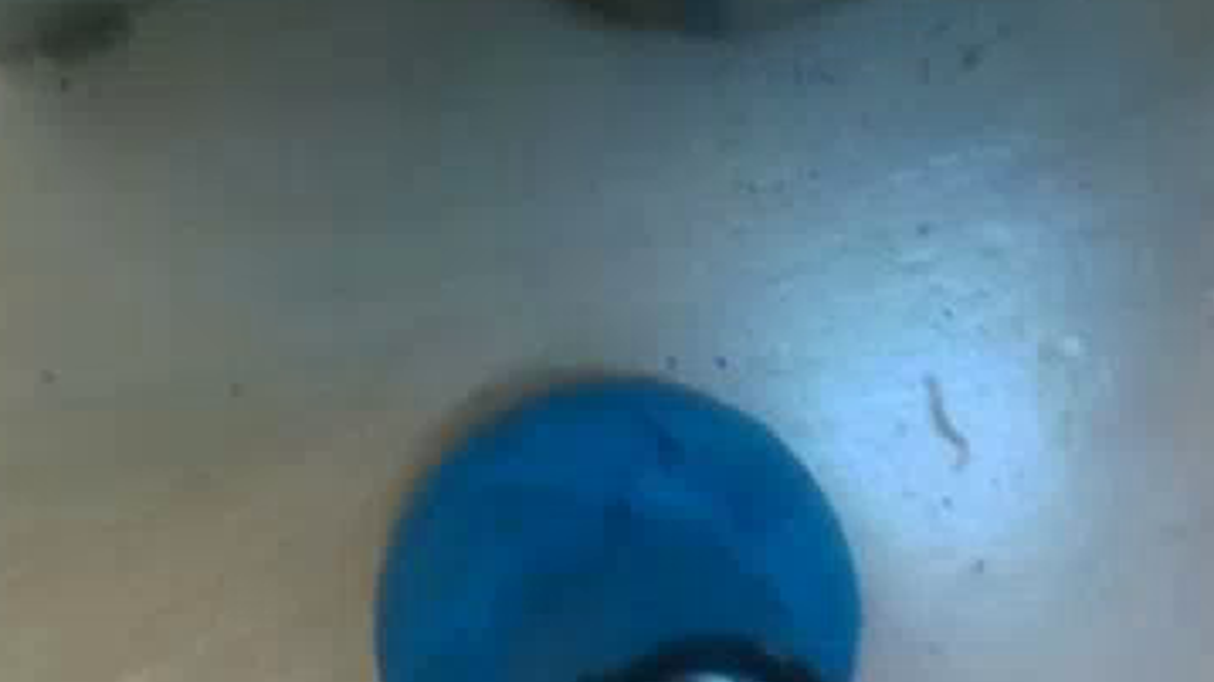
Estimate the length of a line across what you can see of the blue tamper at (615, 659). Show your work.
Actual span ≈ 4.9 cm
Endpoints: (378, 659), (852, 659)
Span in pixels = 852 - 378 = 474 px
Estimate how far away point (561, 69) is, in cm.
21.1
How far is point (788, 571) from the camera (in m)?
0.203
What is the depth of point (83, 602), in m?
0.216
